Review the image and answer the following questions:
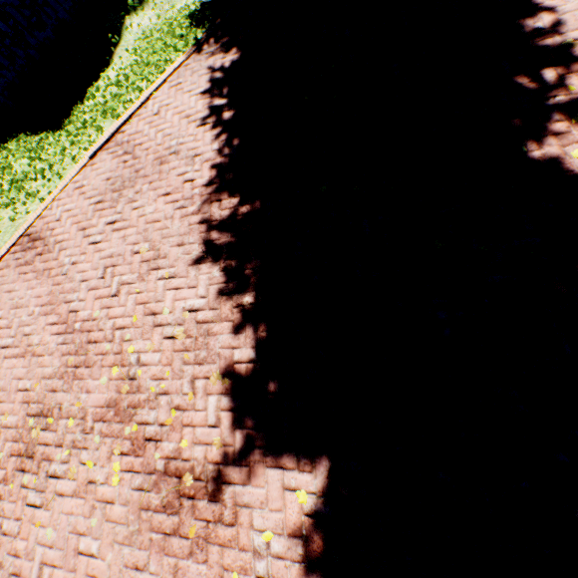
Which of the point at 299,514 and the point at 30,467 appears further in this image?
the point at 30,467

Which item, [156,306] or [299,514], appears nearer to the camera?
[299,514]

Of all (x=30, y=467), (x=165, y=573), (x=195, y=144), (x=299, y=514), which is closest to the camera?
(x=299, y=514)

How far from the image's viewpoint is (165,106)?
594 cm

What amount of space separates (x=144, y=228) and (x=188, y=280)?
141cm

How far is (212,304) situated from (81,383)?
7.16ft

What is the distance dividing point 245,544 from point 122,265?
3.88 m

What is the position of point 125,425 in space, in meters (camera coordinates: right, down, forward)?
(-1.98, 1.63, 3.86)

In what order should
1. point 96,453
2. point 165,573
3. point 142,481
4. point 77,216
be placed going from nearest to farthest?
point 165,573 → point 142,481 → point 96,453 → point 77,216

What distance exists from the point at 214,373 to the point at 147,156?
4171mm

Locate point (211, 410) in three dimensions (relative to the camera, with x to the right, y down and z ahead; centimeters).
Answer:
(-85, 132, 352)

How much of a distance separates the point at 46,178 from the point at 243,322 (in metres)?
6.01

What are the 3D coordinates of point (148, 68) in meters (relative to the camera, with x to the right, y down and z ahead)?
(-3.06, -4.82, 6.72)

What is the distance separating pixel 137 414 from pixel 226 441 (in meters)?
1.28

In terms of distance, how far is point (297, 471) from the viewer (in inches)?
119

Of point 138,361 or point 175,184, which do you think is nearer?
point 138,361

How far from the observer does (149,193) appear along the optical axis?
17.0 ft

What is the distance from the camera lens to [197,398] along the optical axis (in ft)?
11.9

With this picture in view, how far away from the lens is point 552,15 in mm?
3955

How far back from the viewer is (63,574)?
3536 mm

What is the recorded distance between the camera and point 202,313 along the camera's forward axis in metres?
4.00

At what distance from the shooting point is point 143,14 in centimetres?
749

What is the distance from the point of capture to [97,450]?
153 inches
